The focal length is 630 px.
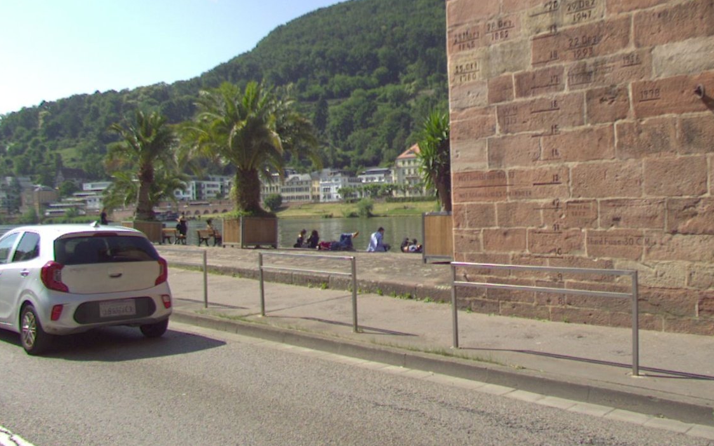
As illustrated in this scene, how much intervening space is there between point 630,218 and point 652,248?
40 centimetres

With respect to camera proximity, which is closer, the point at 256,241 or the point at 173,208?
the point at 256,241

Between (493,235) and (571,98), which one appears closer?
(571,98)

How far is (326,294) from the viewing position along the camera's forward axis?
11665 mm

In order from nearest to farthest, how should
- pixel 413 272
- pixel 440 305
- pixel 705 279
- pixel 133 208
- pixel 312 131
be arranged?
pixel 705 279 → pixel 440 305 → pixel 413 272 → pixel 312 131 → pixel 133 208

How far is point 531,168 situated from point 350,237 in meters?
13.8

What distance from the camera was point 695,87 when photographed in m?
6.51

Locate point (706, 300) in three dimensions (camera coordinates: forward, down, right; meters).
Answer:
(6.52, 0.80, 3.74)

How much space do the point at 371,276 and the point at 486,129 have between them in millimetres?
4336

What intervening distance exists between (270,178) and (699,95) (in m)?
21.9

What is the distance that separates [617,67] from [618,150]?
94 centimetres

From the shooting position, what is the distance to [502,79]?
822cm

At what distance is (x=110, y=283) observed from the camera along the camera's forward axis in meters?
7.46

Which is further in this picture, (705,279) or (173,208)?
(173,208)

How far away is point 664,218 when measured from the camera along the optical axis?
22.3 ft

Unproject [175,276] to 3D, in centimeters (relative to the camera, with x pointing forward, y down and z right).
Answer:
(813, 64, -226)

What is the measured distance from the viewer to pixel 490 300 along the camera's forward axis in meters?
8.42

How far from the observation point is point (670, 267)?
675 centimetres

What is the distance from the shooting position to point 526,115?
7939 millimetres

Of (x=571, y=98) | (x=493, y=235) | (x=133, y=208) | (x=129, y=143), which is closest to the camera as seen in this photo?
(x=571, y=98)

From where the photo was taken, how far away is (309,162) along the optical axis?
21463mm

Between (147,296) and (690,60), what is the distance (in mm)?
6662

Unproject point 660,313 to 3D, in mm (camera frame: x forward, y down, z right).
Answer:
(6828, 981, 3381)
